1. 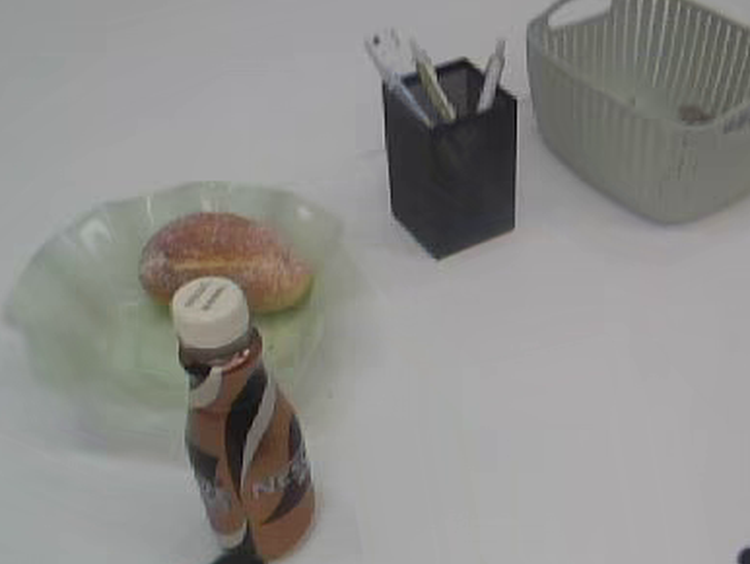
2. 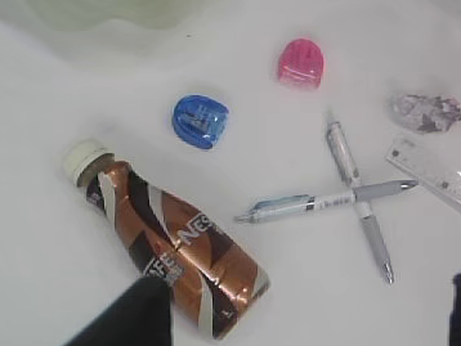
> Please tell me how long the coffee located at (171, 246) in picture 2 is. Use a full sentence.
The actual length of the coffee located at (171, 246) in picture 2 is close to 16.4 centimetres.
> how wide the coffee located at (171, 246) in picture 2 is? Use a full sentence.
Edge to edge, the coffee located at (171, 246) in picture 2 spans 5.2 centimetres.
